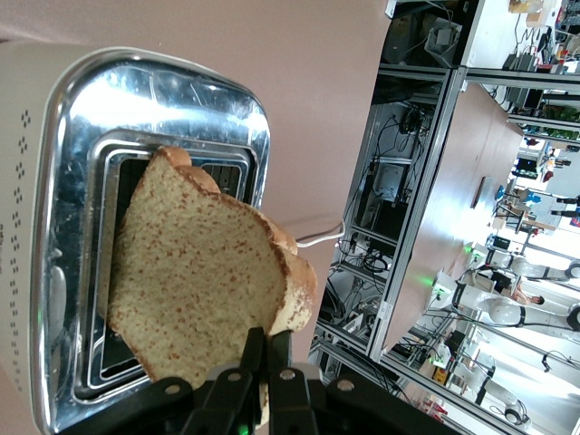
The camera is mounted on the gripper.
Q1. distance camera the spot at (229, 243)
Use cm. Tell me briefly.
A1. 16.6 cm, roughly.

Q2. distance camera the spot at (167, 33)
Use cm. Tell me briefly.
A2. 36.0 cm, roughly.

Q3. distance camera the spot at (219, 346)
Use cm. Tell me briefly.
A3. 15.7 cm, roughly.

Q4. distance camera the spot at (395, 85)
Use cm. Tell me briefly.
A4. 148.9 cm, roughly.

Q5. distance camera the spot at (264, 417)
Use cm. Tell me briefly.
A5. 13.3 cm, roughly.

